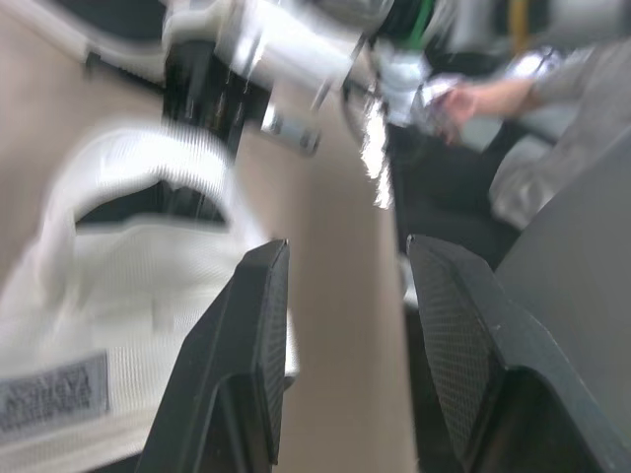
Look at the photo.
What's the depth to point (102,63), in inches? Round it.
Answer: 11in
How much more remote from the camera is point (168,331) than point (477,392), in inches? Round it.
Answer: 3in
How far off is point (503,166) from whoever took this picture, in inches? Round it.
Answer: 36in
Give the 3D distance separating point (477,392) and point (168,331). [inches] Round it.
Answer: 4in
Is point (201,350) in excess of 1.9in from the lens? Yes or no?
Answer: yes
